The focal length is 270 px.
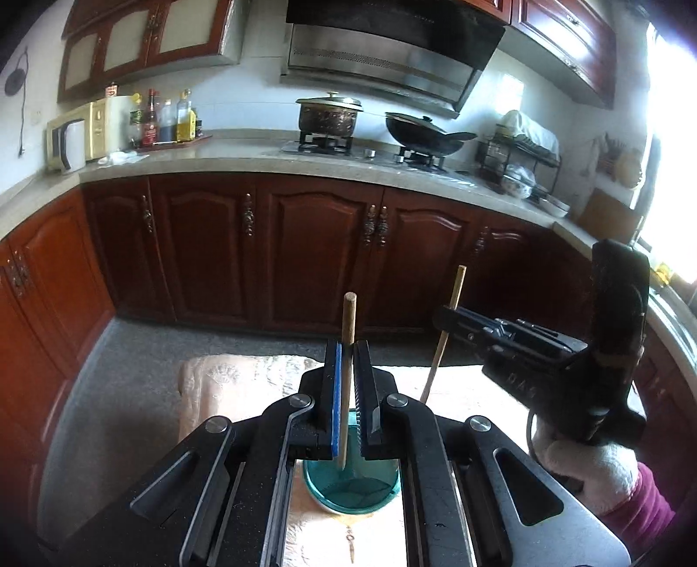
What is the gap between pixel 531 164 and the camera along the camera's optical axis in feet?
3.924

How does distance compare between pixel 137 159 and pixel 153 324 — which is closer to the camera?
pixel 137 159

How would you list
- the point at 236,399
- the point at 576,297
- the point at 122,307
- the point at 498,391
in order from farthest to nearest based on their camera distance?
the point at 122,307, the point at 576,297, the point at 498,391, the point at 236,399

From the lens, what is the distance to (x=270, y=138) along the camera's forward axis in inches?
40.49

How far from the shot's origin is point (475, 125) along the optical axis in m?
1.124

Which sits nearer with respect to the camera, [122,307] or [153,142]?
[153,142]

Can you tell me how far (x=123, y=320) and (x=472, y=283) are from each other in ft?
5.520

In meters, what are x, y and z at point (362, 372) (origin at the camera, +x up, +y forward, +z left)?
(-0.033, 0.098, -0.007)

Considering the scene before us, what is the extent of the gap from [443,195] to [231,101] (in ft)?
3.514

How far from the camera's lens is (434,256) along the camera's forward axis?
0.958 meters

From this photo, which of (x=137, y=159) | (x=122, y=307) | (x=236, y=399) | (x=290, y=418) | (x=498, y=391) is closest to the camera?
(x=290, y=418)

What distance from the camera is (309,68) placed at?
2.979ft

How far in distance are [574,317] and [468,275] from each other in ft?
1.630

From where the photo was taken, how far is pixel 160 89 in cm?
85.5

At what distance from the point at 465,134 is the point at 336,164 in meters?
0.418

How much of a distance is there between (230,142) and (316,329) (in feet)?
2.811

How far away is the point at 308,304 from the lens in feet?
3.427

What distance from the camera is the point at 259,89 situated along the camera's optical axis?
3.210ft

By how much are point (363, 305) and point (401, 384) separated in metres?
0.647

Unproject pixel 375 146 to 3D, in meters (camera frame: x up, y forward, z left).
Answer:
(0.677, 1.181, -0.151)

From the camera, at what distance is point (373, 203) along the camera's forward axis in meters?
0.822

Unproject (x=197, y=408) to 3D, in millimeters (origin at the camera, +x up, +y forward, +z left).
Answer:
(-196, 352, 235)

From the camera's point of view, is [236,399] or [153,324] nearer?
[236,399]
